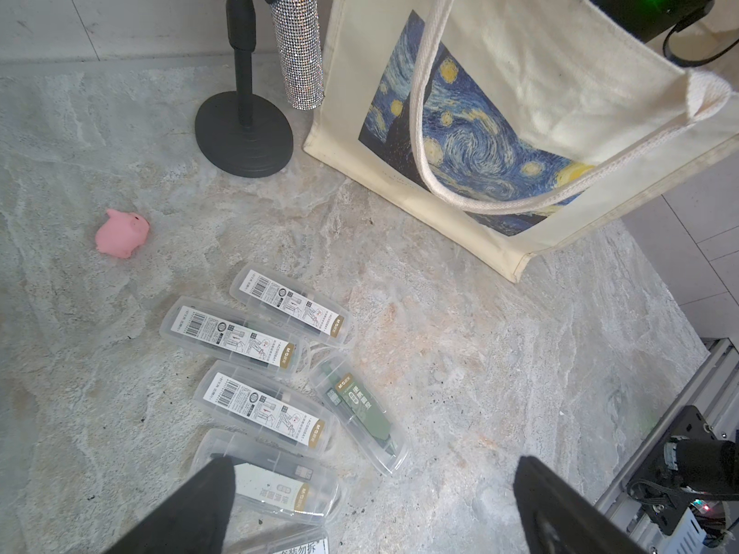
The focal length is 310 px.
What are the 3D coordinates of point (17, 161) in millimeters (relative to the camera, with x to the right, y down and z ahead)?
(-338, -105, 312)

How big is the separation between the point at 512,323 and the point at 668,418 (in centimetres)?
28.9

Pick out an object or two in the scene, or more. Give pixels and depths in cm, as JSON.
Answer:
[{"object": "strap handles", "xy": [418, 122], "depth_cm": 26.0}]

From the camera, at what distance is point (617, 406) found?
431mm

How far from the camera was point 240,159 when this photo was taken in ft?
1.217

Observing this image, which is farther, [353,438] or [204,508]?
[353,438]

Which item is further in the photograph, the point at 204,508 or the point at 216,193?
the point at 216,193

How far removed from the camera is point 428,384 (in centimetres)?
35.6

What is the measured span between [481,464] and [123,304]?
0.400m

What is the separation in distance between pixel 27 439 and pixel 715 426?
0.852 meters

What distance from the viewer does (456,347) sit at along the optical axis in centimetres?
38.4

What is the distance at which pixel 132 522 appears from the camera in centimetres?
24.1

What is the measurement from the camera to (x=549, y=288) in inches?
18.50

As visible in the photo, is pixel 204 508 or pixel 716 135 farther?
pixel 716 135

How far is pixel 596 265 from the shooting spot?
52.4 cm

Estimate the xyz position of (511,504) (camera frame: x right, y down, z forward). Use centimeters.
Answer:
(16.1, 24.1, 33.5)

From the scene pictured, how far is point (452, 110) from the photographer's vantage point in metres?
0.278

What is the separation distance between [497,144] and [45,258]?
1.363ft
